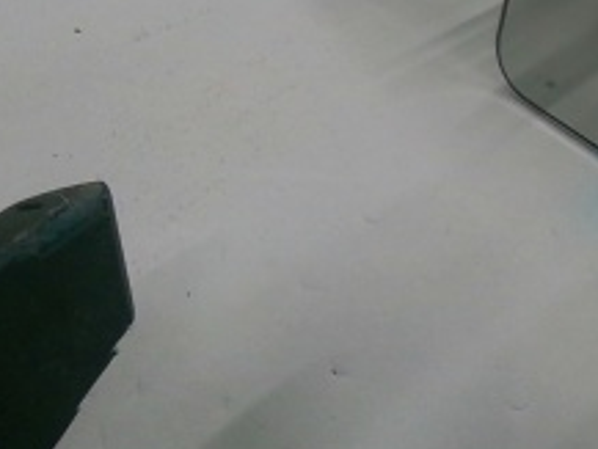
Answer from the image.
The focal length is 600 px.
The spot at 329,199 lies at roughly 151 mm from the camera.
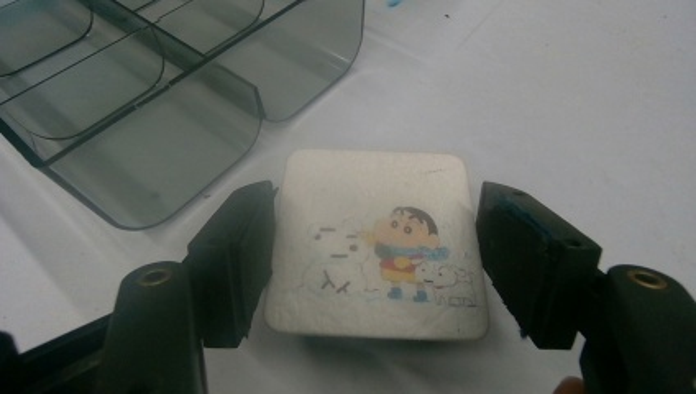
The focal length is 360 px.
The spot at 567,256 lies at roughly 65 mm from the camera.
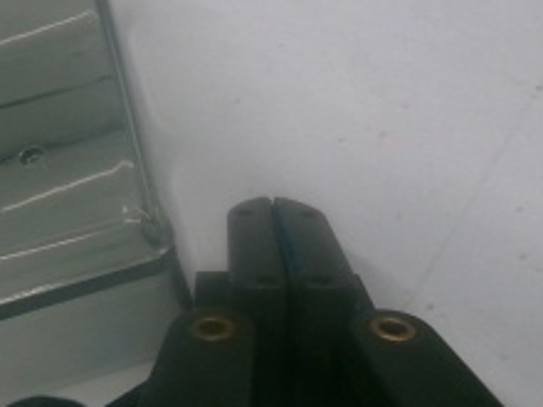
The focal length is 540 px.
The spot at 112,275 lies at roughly 102 mm from the camera.
